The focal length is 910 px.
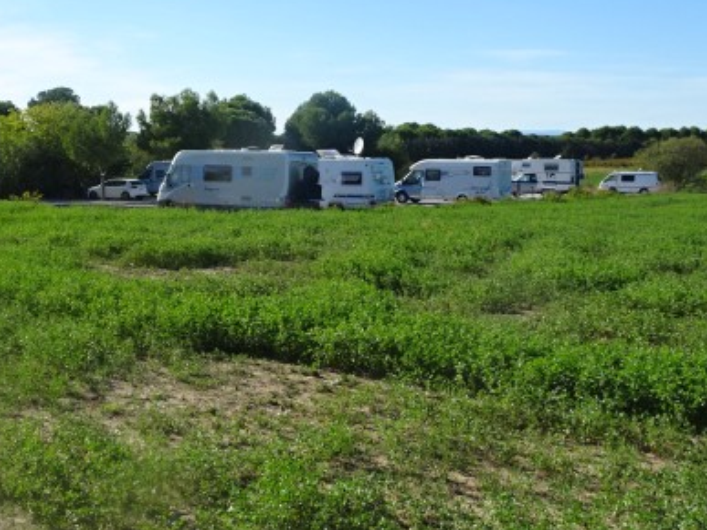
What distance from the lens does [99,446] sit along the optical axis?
6088 millimetres

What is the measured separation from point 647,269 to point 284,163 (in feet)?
63.9

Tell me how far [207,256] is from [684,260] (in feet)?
28.8

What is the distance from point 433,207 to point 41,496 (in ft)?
104

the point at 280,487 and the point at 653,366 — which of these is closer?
the point at 280,487

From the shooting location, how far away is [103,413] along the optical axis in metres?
7.46

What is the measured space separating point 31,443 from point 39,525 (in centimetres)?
86

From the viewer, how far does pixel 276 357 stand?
995 centimetres

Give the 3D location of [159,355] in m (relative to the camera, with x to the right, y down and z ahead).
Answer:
(-2.05, 0.96, 9.53)

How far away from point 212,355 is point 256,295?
293 centimetres

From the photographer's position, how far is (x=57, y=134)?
1886 inches

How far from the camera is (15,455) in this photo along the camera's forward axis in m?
5.88

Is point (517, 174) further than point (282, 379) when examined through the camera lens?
Yes

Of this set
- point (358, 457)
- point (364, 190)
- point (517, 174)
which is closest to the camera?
point (358, 457)

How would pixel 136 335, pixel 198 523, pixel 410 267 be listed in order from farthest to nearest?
pixel 410 267
pixel 136 335
pixel 198 523

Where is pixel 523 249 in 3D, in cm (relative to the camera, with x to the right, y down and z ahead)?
(347, -34, 1944)

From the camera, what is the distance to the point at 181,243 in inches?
705

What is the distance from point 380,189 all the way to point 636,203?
34.0ft

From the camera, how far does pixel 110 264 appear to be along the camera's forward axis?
17.0 meters

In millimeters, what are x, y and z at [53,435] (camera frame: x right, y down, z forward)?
(-2134, 1220, 6385)

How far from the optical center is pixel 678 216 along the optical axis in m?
29.8

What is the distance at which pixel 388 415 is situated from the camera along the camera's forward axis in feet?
25.4
